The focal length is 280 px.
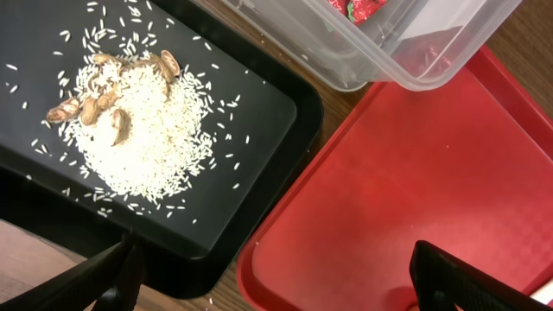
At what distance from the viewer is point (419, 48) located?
0.569 feet

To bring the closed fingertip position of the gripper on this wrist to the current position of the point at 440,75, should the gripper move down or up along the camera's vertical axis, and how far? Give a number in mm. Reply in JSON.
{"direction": "up", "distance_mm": 74}

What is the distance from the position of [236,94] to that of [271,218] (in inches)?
4.26

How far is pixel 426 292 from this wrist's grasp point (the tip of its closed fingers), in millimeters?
49

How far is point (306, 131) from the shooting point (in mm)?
213

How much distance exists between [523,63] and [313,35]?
206 millimetres

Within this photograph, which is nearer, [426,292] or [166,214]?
[426,292]

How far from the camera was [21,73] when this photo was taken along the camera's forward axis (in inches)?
7.88

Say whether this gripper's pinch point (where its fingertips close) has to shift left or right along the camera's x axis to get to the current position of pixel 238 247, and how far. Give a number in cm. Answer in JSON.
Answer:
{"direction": "left", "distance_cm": 2.8}

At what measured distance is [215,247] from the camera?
244 millimetres

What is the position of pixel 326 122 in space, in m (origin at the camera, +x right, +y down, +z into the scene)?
(0.042, -0.029, 0.240)

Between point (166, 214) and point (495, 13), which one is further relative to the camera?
point (166, 214)

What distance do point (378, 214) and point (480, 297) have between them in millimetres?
208

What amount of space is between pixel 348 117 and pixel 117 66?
0.579 feet

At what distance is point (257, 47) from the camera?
18.9 cm

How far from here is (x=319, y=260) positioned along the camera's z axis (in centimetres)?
26.4

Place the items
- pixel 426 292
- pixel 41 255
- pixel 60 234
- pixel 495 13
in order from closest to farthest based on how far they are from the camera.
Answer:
pixel 426 292 → pixel 495 13 → pixel 60 234 → pixel 41 255

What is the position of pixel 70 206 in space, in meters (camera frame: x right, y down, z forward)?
(-0.164, 0.039, 0.220)

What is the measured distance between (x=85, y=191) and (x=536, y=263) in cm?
45.2

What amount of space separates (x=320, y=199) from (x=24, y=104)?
0.243 meters

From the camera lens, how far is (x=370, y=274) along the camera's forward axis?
0.904 ft

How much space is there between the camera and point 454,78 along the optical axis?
0.817 ft

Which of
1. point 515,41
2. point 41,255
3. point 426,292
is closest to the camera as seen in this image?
point 426,292

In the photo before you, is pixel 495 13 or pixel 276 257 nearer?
pixel 495 13

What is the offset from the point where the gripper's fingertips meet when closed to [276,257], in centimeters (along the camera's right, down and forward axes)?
(0.1, 5.8, 16.1)

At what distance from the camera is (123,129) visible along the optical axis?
202 mm

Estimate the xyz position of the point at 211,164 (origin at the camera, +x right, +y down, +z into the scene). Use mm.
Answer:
(-54, 7, 232)
